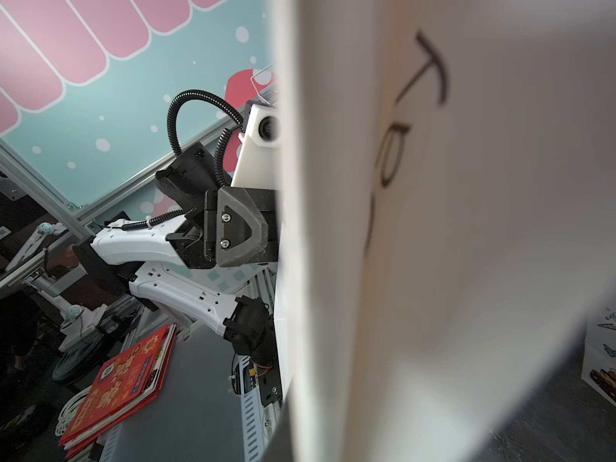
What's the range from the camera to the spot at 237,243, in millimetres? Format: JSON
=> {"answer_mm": 191}
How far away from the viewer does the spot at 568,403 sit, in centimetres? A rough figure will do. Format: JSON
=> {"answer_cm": 31}
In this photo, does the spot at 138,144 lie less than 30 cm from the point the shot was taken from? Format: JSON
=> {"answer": false}
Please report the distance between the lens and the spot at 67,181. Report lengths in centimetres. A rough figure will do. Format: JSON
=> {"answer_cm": 63}
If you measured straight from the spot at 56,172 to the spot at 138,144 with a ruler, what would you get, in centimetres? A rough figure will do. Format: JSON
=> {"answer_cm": 19}
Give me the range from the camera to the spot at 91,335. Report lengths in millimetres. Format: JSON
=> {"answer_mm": 1138}
